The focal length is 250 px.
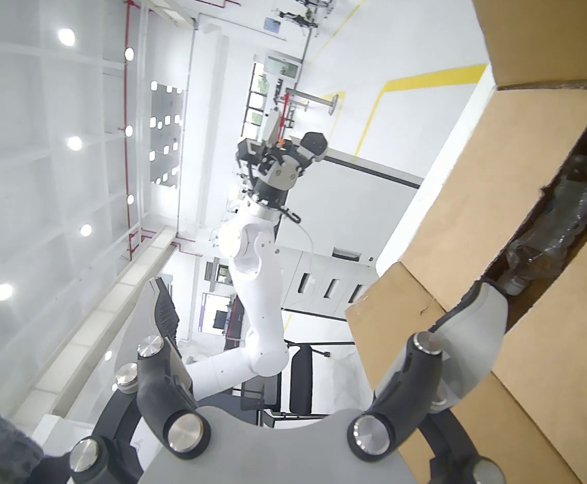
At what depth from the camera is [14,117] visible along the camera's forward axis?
2656 mm

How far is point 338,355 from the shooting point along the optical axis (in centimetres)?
204.4

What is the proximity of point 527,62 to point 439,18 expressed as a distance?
7.209ft

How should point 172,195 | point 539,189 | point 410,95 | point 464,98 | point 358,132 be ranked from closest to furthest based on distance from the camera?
1. point 539,189
2. point 464,98
3. point 410,95
4. point 358,132
5. point 172,195

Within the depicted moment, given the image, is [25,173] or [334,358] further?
[25,173]

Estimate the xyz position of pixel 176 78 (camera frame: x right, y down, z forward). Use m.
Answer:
(-2.195, -3.008, 4.539)

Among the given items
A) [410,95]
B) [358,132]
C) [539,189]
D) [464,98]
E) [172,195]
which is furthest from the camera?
[172,195]

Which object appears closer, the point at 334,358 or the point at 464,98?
the point at 464,98

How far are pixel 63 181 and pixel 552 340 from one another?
4982mm

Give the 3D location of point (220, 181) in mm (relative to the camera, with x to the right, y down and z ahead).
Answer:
(-1599, -1213, 5347)

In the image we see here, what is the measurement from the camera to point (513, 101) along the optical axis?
0.24 meters

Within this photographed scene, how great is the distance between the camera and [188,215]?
566.7cm

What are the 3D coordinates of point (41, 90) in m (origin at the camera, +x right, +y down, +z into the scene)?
(-3.226, -1.955, 2.899)

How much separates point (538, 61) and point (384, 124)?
7.169ft

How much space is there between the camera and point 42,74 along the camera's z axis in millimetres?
2849

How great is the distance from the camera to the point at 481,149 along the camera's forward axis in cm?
26.9

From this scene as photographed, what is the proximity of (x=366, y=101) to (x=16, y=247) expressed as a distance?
467.8cm

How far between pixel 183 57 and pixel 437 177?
17.957ft

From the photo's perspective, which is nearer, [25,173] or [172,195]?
[25,173]

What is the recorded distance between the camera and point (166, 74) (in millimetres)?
4511

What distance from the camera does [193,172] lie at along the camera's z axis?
5241 mm

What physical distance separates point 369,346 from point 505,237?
0.20 metres

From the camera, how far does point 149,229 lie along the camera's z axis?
19.146ft
